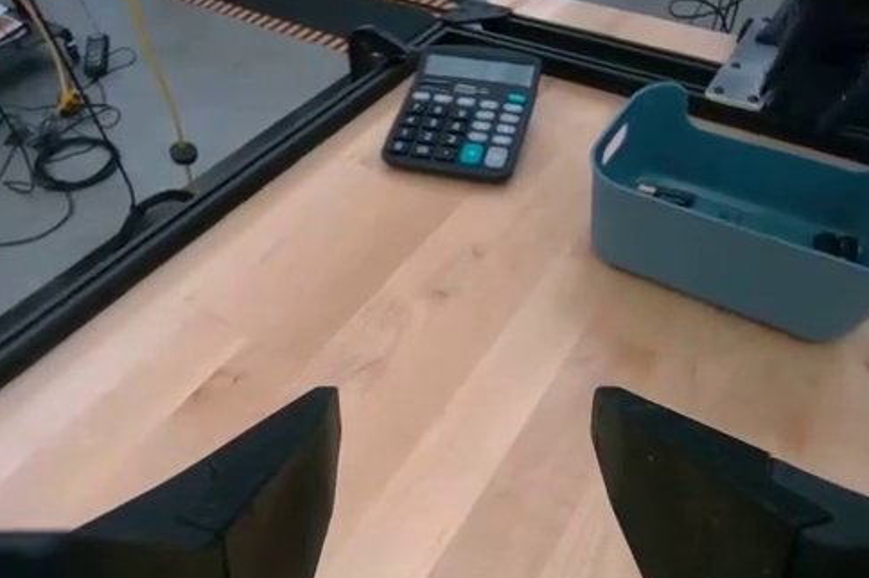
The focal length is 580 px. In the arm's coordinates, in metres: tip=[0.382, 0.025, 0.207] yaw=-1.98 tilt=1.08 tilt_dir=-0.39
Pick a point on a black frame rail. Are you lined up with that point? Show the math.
Black frame rail: at (110, 273)
Going straight down, the gripper lands: below the image
Gap right in the image ~ -0.244 m
Gap up in the image ~ 0.246 m
Image right, in the arm's axes = (cos(yaw), sin(yaw)) = (cos(-1.98), sin(-1.98)) = (-0.398, -0.917)
Image up, in the arm's axes = (-sin(yaw), cos(yaw)) = (0.917, -0.398)
Move = gap right * image right + gap up * image up = -0.244 * (-0.398, -0.917) + 0.246 * (0.917, -0.398) = (0.323, 0.126) m
Goal = tip + move = (0.382, 0.025) + (0.323, 0.126) = (0.705, 0.151) m
Length of the move = sqrt(0.323**2 + 0.126**2) = 0.347 m
Lined up (within 0.02 m)? 0.347 >= 0.02, so no
